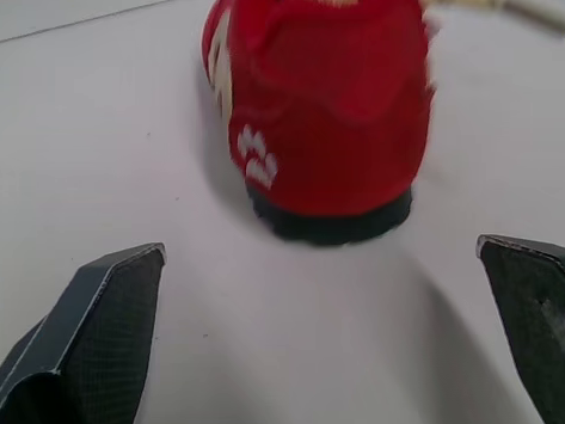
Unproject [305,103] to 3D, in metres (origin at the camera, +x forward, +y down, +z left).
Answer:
(0.109, -0.025, -0.005)

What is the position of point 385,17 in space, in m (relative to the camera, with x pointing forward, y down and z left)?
(0.105, -0.043, -0.022)

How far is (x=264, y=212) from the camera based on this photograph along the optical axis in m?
0.14

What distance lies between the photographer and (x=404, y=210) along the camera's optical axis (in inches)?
5.53

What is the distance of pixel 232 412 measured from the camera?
3.94 inches

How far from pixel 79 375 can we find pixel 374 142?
84 millimetres

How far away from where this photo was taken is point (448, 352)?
0.11 meters

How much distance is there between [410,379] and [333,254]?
0.04 meters

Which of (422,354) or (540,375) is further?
(422,354)

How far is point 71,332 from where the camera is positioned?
6.2cm

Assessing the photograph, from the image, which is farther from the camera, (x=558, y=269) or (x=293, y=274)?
(x=293, y=274)

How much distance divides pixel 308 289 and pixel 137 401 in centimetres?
5.6

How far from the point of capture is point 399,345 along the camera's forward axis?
111 mm

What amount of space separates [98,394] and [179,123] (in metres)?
0.13

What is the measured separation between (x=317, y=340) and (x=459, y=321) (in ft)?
0.12

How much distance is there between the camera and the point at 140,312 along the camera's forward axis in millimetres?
86

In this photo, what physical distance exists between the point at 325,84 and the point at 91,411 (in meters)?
0.08

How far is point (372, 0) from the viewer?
0.346 ft

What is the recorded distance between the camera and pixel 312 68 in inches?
4.19

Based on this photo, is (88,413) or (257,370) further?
(257,370)

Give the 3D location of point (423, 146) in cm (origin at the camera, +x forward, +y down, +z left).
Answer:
(13.2, -1.8, -3.9)
